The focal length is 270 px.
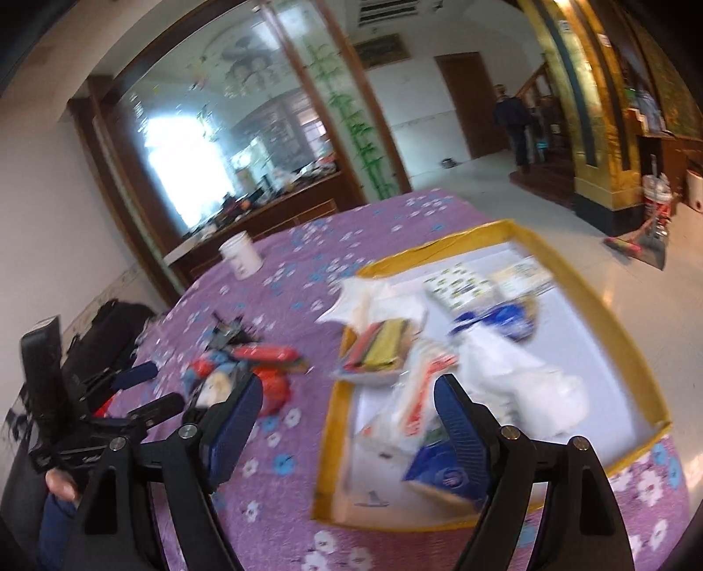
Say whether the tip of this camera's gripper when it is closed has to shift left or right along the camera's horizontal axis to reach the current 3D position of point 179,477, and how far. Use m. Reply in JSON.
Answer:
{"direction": "left", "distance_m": 0.045}

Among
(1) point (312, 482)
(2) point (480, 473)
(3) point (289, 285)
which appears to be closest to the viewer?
(2) point (480, 473)

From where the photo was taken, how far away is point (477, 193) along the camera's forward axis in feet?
8.553

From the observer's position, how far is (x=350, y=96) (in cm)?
110.2

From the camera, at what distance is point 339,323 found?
0.364 meters

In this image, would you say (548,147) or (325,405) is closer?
(325,405)

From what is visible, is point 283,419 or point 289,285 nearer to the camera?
point 283,419

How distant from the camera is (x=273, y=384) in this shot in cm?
27.8

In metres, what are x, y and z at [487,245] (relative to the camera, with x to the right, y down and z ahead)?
(0.192, -0.079, 0.326)

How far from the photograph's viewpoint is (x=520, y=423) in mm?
136

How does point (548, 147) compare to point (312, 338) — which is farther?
point (548, 147)

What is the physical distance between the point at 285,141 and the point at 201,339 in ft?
4.054

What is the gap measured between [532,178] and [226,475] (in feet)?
10.773

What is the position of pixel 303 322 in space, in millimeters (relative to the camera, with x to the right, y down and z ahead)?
(-65, 29, 403)

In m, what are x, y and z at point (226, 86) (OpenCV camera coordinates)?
(-0.693, -1.251, 1.063)

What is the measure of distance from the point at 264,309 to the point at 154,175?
1734 millimetres

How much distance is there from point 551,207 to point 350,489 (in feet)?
8.646

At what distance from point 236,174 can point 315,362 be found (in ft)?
4.805

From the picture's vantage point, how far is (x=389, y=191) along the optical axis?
55.35 inches

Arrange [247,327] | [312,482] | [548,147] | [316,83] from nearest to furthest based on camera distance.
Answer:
[312,482] < [247,327] < [316,83] < [548,147]

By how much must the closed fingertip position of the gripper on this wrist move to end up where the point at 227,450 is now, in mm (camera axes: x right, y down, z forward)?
(-40, 11, -57)

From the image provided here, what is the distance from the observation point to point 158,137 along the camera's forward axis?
1.187m

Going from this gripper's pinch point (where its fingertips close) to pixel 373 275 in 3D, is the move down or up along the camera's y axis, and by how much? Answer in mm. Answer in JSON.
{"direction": "up", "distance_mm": 76}

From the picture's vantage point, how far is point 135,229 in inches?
55.46

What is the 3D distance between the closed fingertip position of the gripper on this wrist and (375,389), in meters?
0.131

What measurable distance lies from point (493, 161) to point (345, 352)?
462.2 cm

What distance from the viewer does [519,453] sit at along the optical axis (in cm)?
5.8
